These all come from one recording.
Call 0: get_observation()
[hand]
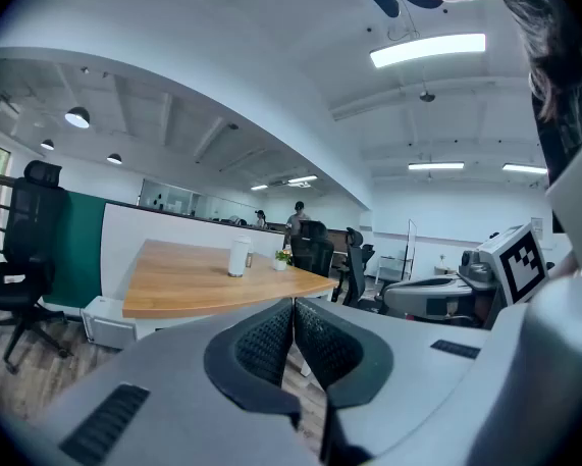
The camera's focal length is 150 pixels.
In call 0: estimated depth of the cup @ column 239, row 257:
0.7 m
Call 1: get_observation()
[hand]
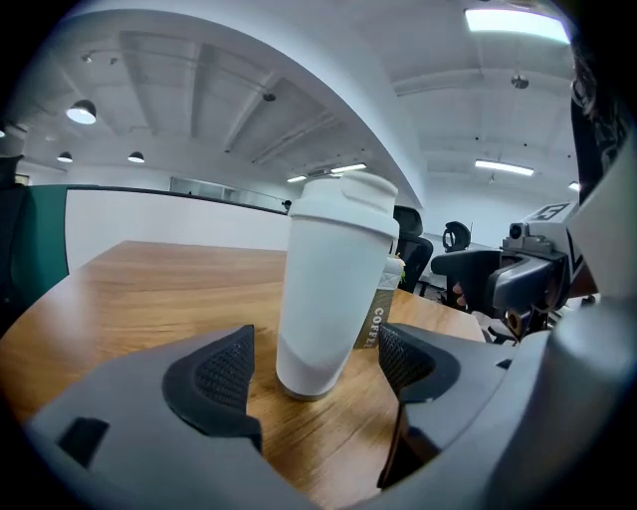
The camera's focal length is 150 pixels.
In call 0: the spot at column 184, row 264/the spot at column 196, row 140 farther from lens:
the spot at column 196, row 140
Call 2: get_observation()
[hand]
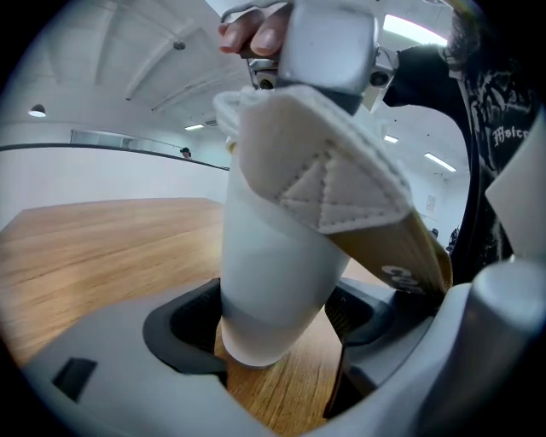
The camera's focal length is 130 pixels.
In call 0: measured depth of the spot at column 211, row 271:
0.7 m
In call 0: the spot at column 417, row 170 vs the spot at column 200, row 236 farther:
the spot at column 417, row 170
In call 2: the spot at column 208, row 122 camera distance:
4.1 m
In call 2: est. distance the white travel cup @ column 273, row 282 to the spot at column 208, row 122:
6.0 m
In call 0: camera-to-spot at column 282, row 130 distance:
1.8 m
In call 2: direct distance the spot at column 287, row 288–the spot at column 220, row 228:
0.4 m
